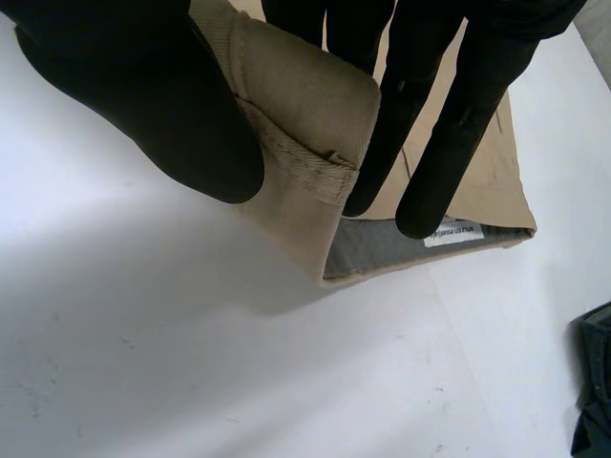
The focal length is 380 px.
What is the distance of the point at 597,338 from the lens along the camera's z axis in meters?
0.297

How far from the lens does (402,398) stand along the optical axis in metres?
0.231

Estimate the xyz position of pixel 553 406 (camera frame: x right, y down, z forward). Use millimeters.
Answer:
(196, 141, 290)

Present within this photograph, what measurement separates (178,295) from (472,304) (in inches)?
8.48

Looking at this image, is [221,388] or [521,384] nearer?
[221,388]

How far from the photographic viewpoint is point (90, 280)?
0.174m

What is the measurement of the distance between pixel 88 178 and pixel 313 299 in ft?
0.454

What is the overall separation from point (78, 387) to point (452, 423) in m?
0.218

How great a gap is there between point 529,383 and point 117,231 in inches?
12.17

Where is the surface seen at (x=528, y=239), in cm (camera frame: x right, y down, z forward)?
(20.2, 1.2, 33.4)

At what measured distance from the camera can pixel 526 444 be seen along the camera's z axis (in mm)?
266

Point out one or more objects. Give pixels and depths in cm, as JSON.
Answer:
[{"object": "white label", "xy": [453, 232], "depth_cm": 29.9}]

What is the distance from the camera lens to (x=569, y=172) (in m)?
0.425

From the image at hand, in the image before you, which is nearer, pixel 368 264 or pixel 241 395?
pixel 241 395

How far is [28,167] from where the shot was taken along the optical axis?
0.583 feet

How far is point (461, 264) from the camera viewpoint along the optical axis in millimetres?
293

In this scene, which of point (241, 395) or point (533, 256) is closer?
point (241, 395)

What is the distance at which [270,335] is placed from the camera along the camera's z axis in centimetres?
20.6
